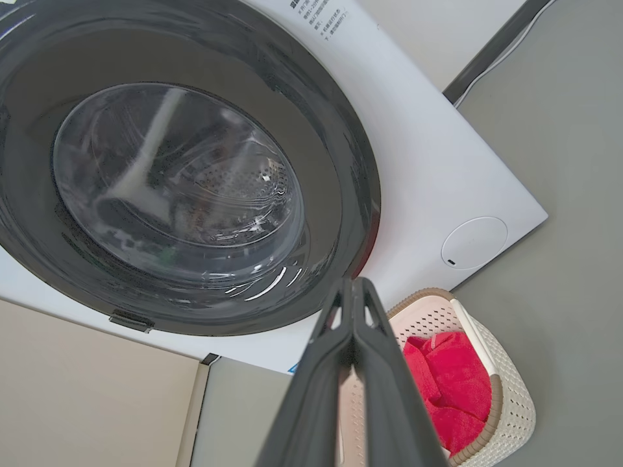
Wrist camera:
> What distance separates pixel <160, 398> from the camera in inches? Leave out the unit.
58.2
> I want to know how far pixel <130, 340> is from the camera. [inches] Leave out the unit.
62.5
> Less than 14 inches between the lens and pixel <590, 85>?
no
